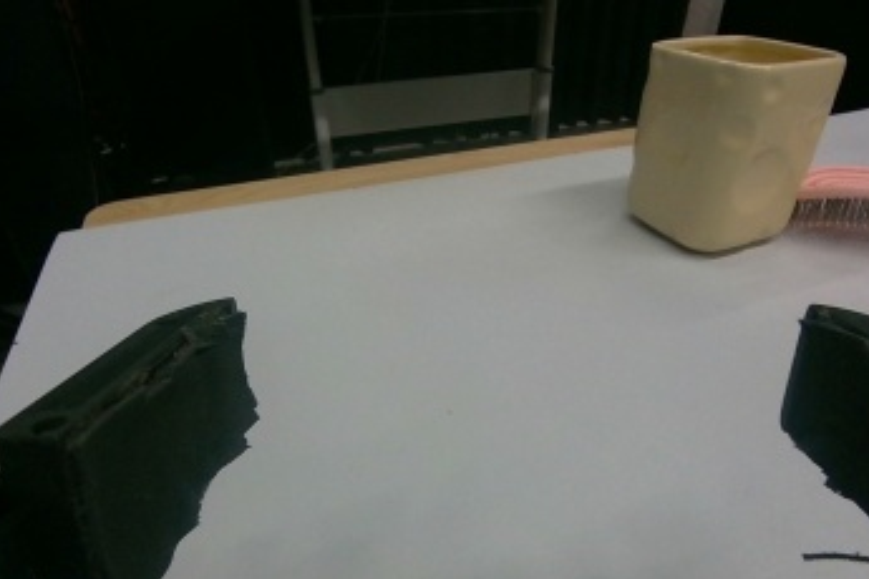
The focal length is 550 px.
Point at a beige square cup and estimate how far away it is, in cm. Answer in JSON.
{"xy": [739, 94], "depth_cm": 27.8}
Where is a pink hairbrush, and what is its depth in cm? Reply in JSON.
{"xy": [857, 197], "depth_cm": 33.3}
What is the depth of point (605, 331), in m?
0.274
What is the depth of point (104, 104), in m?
1.513
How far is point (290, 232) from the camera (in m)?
0.360
